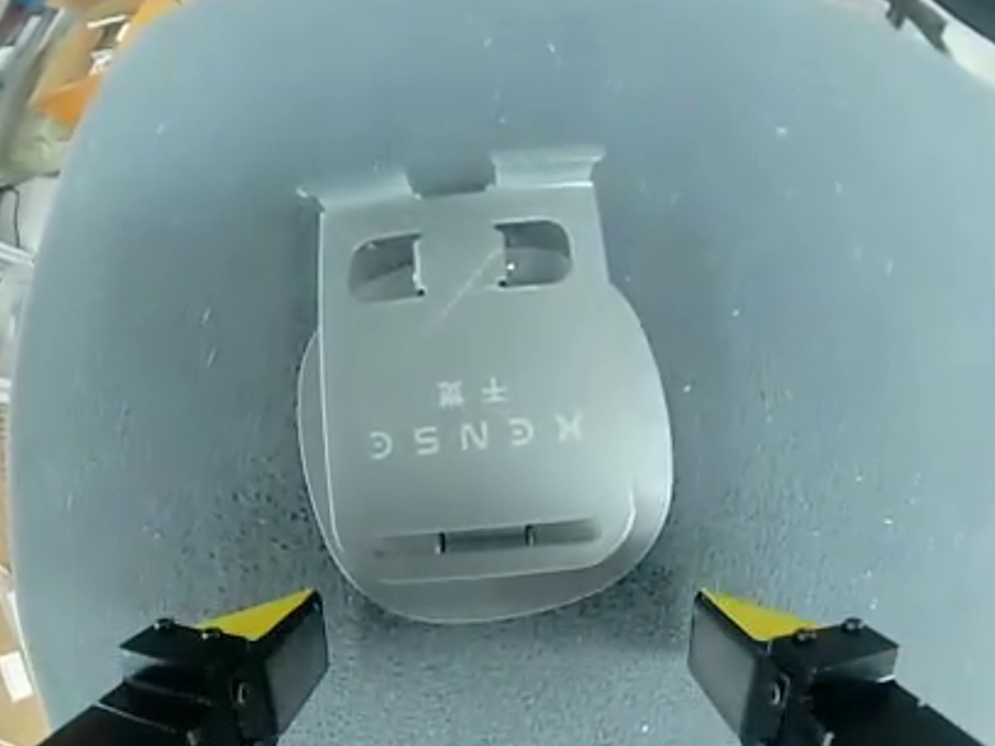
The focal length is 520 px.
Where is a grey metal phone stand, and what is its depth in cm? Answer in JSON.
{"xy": [485, 419], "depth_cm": 9.7}
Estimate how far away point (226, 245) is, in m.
0.120
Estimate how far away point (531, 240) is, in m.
0.104
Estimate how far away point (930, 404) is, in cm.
11.7
